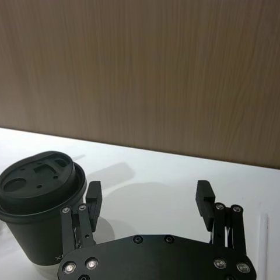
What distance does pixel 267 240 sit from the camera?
0.898ft

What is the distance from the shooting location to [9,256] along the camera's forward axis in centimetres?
25.7

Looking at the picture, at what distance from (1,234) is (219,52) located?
0.392 metres

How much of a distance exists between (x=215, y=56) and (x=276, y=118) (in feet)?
0.449

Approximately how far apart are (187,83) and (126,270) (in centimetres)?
32.9

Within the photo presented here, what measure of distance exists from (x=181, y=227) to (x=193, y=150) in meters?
0.178

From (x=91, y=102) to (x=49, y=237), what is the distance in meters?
0.298

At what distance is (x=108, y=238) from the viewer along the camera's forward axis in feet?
0.912

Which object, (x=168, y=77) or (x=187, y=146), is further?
(x=187, y=146)

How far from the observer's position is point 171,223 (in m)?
0.297

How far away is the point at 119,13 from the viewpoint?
1.185 feet

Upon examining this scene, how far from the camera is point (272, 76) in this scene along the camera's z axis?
0.338m

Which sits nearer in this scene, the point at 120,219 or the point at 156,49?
the point at 120,219

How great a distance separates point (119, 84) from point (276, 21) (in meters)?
0.251

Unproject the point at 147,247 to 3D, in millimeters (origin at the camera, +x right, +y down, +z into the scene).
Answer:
(4, 53, 112)

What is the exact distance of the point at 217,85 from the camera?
368 millimetres

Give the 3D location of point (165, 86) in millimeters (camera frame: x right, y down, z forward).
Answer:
(43, -92, 395)

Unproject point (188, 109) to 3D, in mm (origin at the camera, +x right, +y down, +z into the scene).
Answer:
(84, -53, 401)

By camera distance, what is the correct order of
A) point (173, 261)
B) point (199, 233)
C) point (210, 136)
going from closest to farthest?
point (173, 261)
point (199, 233)
point (210, 136)

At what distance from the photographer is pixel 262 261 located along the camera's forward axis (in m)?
0.250

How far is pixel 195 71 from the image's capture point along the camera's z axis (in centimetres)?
36.8

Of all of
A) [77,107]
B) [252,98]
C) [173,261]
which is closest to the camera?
[173,261]

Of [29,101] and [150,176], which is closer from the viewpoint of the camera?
[150,176]
